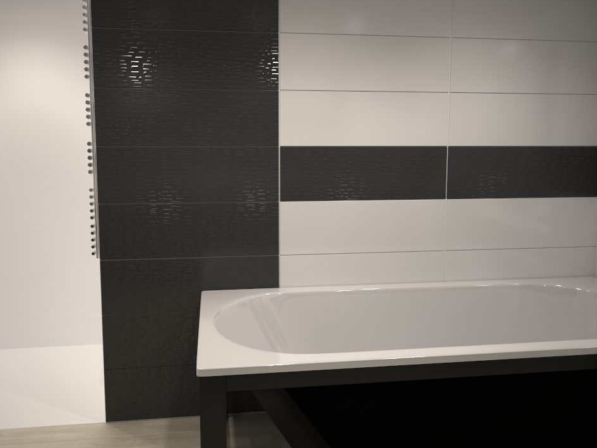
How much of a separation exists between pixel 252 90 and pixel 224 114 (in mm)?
185

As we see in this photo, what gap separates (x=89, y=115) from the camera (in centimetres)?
273

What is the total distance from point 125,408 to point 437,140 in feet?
6.98

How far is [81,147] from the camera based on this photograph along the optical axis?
3.82 metres

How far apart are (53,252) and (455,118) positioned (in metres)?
2.80

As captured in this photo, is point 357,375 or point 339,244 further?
point 339,244

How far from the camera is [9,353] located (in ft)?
12.7

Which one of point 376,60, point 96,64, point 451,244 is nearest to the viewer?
point 96,64

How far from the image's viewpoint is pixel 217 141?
2788 mm

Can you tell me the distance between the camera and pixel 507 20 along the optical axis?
115 inches

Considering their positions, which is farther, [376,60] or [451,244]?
[451,244]

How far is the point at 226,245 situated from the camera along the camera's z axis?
2870 millimetres

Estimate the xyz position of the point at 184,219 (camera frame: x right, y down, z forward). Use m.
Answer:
(-0.57, -0.02, 2.82)

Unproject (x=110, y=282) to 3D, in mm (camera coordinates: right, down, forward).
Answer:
(-933, 289, 2808)

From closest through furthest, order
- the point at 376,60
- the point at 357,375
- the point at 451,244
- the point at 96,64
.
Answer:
1. the point at 357,375
2. the point at 96,64
3. the point at 376,60
4. the point at 451,244

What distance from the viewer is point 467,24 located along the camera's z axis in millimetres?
2893

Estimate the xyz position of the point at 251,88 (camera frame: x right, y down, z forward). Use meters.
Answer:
(-0.23, -0.67, 2.77)

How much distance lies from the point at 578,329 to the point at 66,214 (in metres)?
3.24

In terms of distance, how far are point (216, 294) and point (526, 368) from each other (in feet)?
4.73

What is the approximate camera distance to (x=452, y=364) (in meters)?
2.06

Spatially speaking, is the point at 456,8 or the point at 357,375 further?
the point at 456,8

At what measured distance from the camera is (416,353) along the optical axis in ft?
6.69

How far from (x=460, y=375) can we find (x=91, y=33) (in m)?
2.25
